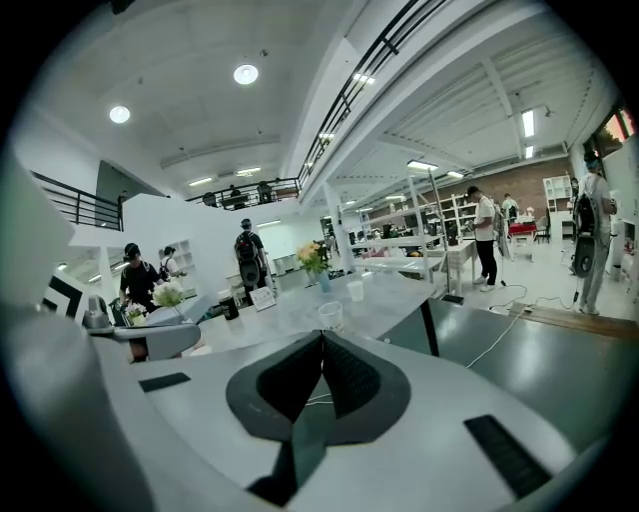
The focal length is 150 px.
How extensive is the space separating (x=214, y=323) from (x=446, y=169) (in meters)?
6.193

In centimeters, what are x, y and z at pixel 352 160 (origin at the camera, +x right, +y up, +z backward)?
(57.2, 192.8, -261.0)

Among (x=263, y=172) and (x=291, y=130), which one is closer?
(x=291, y=130)

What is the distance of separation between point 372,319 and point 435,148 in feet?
14.579

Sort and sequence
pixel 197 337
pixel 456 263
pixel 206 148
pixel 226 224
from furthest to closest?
pixel 206 148 → pixel 226 224 → pixel 456 263 → pixel 197 337

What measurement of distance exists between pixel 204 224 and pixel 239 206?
2.058 metres

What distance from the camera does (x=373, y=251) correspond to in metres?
4.332

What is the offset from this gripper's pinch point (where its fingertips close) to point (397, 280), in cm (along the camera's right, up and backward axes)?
(40.1, -5.9, -64.3)

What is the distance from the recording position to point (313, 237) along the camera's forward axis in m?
6.035

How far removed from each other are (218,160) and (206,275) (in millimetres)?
4799

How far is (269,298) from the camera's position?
0.828m

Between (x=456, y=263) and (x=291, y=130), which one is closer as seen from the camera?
(x=456, y=263)

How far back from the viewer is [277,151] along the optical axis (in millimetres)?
5414

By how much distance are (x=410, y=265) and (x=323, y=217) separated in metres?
4.675

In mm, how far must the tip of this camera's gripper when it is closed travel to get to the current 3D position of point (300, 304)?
691

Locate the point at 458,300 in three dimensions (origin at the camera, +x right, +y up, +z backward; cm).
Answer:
(171.4, -52.2, -149.9)

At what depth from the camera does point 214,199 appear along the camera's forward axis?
448.2 cm

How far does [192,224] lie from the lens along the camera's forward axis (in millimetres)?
2971

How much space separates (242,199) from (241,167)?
183.1cm

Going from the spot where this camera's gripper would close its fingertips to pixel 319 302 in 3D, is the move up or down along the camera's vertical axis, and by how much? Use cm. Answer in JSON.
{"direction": "down", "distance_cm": 16.3}

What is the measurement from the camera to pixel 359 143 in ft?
6.599

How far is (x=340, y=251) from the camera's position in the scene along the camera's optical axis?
11.657 ft

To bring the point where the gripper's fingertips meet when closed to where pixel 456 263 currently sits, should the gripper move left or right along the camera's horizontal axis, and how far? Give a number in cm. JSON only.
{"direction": "right", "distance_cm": 197.4}

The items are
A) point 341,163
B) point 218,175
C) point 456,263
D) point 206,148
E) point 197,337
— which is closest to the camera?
point 197,337

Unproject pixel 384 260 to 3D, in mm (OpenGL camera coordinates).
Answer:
(1318, -25, -3112)

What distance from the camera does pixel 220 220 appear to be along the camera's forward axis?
10.924 feet

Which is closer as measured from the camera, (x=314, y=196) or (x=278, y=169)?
(x=314, y=196)
